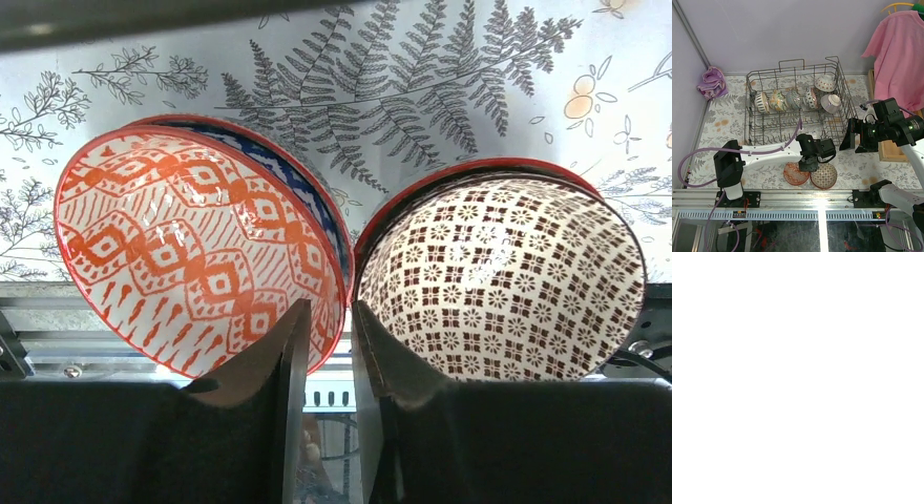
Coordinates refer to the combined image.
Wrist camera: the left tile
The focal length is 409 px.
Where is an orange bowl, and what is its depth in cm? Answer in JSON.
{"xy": [201, 253], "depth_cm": 18.8}
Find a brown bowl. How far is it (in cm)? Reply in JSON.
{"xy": [504, 277], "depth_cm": 19.8}
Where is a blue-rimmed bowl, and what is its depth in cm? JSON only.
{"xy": [305, 184], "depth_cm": 14.5}
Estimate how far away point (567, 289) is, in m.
0.182
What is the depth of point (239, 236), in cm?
18.9
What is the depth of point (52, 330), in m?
0.274
